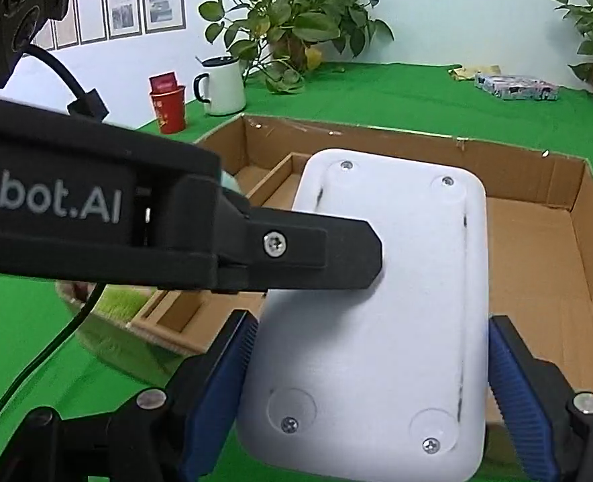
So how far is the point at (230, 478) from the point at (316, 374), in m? Approximately 0.175 m
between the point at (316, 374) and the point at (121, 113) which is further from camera The point at (121, 113)
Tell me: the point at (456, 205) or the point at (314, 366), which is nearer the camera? The point at (314, 366)
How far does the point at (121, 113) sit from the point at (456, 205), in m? Approximately 2.075 m
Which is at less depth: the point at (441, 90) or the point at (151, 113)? The point at (441, 90)
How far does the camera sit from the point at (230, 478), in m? Approximately 0.232 m
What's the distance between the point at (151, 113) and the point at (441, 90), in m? Approximately 1.376 m
